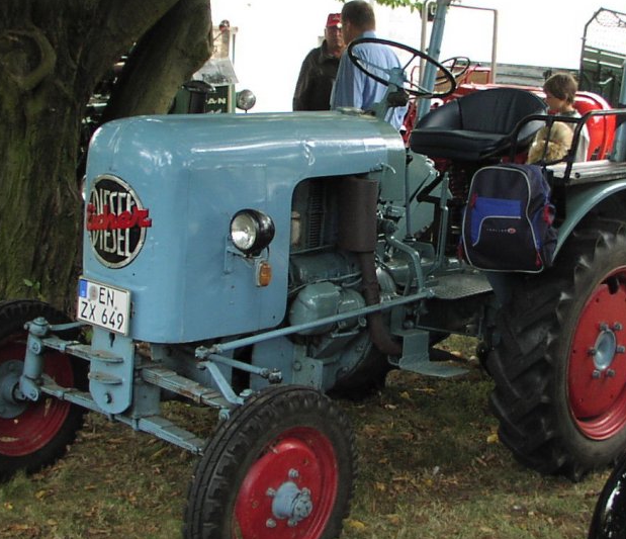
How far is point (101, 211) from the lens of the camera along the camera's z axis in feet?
10.9

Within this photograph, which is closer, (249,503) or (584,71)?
(249,503)

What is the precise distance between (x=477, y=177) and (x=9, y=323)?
6.00 feet

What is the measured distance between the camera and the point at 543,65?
1719 centimetres

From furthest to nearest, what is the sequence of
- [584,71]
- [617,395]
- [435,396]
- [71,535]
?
[584,71] > [435,396] > [617,395] > [71,535]

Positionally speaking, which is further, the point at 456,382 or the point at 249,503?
the point at 456,382

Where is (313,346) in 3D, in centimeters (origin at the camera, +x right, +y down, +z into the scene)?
(0, 29, 376)

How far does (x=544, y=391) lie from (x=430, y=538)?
2.27 feet

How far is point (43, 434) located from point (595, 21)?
801cm

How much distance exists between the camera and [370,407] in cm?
484

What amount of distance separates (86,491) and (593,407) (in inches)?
81.2

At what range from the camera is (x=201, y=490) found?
2882 mm

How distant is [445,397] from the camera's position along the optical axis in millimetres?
5007

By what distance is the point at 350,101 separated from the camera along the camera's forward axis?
15.7ft

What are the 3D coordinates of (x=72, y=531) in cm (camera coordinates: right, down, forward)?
(-85, 93, 351)

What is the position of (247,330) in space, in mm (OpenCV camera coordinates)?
(-226, 209, 3395)

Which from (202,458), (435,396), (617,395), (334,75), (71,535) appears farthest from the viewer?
(334,75)

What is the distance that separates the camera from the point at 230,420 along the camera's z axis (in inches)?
117

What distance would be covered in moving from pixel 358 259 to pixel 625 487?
1.64 meters

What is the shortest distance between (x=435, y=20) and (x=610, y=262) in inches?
64.6

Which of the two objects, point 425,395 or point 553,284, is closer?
point 553,284

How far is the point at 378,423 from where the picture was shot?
4.64 meters

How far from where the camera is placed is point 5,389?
3.73 meters
